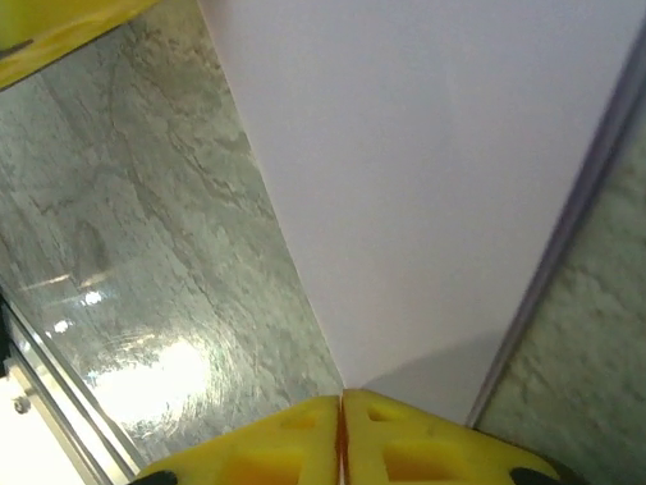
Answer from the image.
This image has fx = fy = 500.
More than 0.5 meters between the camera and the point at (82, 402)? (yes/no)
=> no
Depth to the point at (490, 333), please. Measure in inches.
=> about 3 inches
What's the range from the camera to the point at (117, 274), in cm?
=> about 16 centimeters
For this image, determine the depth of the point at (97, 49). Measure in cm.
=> about 13 centimeters
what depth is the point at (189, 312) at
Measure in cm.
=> about 13 centimeters
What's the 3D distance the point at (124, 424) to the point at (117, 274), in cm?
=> about 7 centimeters
